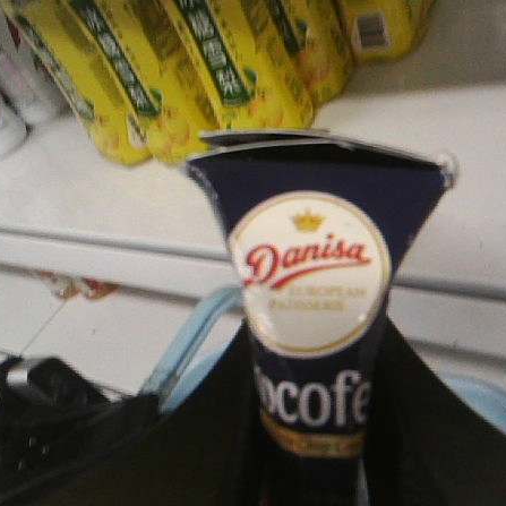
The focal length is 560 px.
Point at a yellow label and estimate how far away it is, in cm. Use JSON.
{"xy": [213, 1], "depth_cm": 33.8}
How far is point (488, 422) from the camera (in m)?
0.075
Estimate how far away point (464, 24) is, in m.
0.461
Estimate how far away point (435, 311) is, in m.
0.274
